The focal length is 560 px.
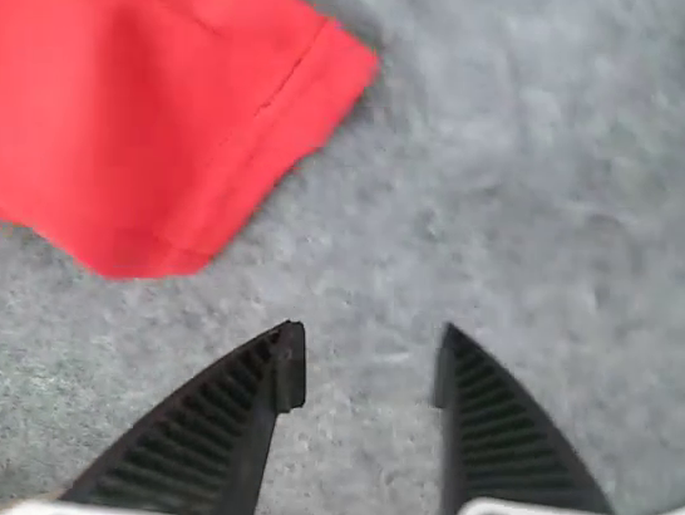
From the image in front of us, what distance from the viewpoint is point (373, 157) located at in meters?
0.175

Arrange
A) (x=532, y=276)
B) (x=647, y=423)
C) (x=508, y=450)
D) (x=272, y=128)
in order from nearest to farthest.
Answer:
(x=508, y=450), (x=272, y=128), (x=532, y=276), (x=647, y=423)

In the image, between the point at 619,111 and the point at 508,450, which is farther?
the point at 619,111

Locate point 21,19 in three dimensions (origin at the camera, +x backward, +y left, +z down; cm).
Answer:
(-14.7, 8.3, -6.2)

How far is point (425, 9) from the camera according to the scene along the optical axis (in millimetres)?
158

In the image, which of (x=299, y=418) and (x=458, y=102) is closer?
(x=458, y=102)

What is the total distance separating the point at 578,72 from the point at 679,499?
182mm

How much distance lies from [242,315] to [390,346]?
54 millimetres

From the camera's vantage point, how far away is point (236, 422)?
0.100 m

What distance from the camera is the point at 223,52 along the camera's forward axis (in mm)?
155

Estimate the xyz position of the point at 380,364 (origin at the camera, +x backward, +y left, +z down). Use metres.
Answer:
(-0.207, -0.014, 0.039)

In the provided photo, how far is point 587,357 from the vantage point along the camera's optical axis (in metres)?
0.206

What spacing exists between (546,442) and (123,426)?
0.173 metres

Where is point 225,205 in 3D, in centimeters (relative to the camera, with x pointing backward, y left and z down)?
(-17.4, 3.6, -1.6)

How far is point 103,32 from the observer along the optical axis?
0.481 ft

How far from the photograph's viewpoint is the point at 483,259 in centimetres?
19.0

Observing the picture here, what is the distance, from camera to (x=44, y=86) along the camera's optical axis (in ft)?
0.493

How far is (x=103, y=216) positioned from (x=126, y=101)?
33mm

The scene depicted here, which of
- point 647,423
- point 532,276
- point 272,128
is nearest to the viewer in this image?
point 272,128

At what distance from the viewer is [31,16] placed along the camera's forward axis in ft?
0.480

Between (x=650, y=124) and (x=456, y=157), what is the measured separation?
5.9 cm

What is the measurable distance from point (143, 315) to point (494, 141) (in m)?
0.131

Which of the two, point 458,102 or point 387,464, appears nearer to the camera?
point 458,102
